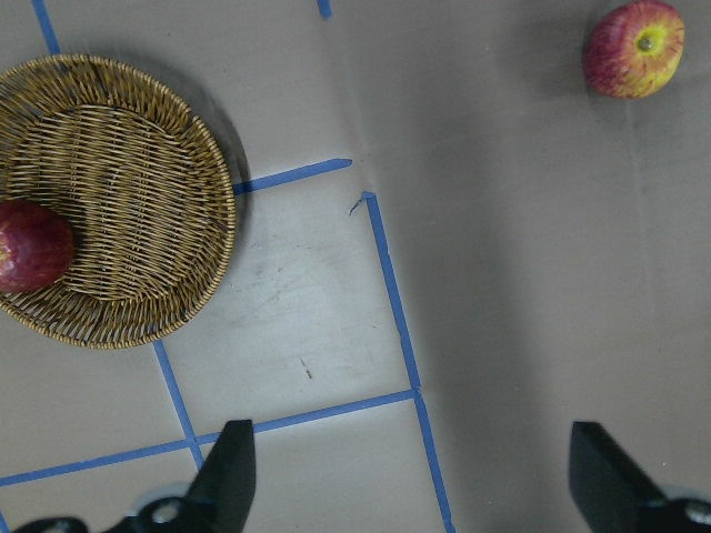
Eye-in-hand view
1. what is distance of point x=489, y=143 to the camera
465 millimetres
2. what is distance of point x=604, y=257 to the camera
492 millimetres
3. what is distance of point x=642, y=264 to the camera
494 millimetres
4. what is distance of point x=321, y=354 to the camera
519 millimetres
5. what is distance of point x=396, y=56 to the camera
445 millimetres
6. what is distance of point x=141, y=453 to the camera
550 millimetres
